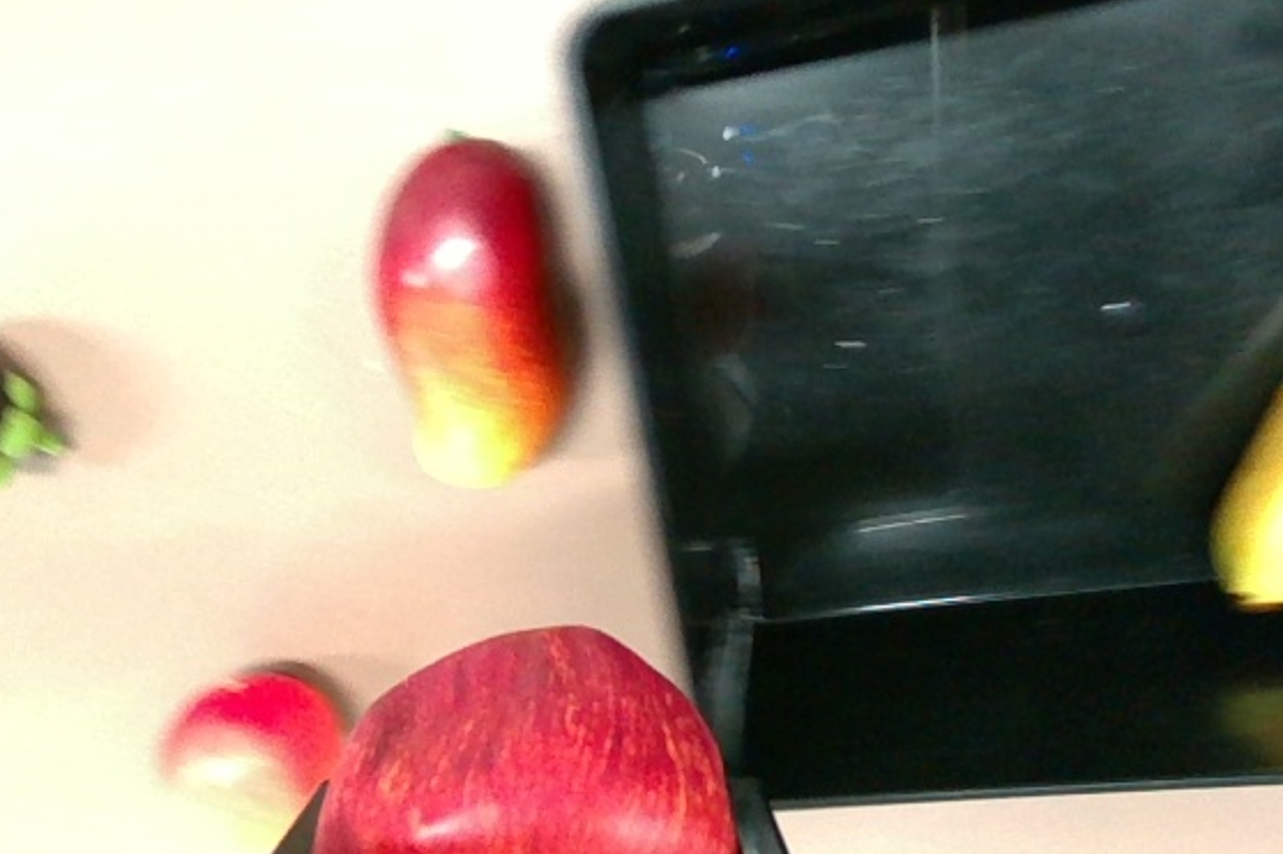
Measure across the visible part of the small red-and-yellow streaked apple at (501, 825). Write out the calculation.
True size ≈ 5.8 cm
Endpoints: (319, 825), (733, 825)
Apparent size = 733 − 319 = 414 px
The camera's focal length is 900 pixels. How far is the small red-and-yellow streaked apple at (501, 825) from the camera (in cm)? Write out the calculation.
Depth = focal length × true size / apparent size = 900 × 5.8 / 414 = 12.6 cm
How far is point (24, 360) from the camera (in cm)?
38.0
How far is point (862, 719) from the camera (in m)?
0.311
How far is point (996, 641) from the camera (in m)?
0.334
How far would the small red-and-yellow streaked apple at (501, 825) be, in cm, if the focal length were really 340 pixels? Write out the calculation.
Depth = focal length × true size / apparent size = 340 × 5.8 / 414 = 4.8 cm
